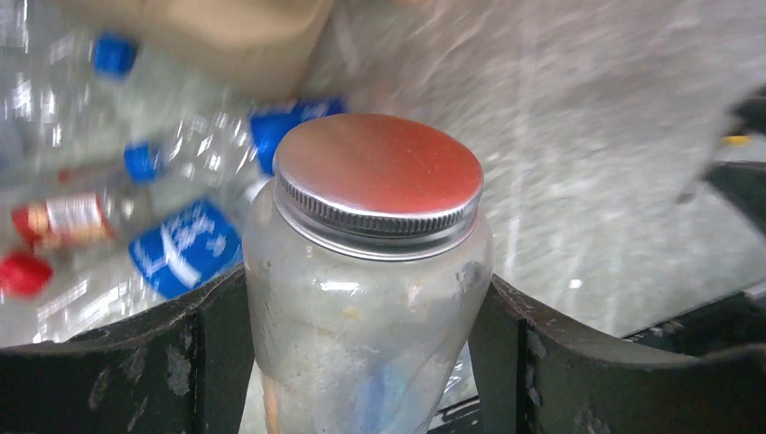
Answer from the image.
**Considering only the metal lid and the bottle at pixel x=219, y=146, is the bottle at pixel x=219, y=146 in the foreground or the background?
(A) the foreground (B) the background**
B

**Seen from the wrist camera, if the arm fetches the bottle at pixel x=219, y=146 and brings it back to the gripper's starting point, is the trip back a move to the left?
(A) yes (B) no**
B

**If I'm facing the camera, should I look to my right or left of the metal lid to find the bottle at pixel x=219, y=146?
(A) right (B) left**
A

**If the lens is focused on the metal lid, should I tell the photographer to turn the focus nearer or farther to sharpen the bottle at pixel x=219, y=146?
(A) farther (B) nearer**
A

